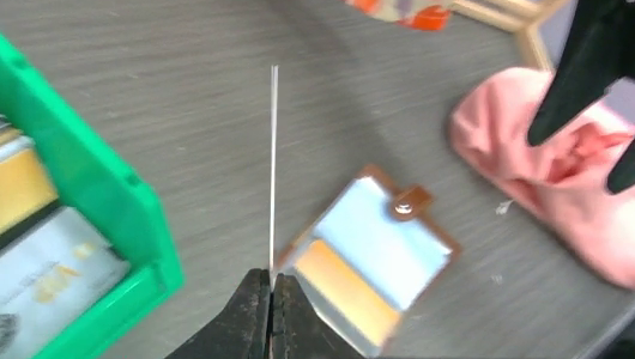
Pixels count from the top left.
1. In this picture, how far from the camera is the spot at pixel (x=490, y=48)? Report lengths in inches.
approx. 26.7 in
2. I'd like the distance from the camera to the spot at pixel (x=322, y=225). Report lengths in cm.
approx. 39.5 cm
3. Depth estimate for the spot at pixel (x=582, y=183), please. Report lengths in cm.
approx. 51.3 cm
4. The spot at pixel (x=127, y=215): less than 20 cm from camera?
no
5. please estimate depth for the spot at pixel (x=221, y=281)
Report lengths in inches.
approx. 13.6 in
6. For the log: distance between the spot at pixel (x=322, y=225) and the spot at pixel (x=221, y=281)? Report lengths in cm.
approx. 9.2 cm
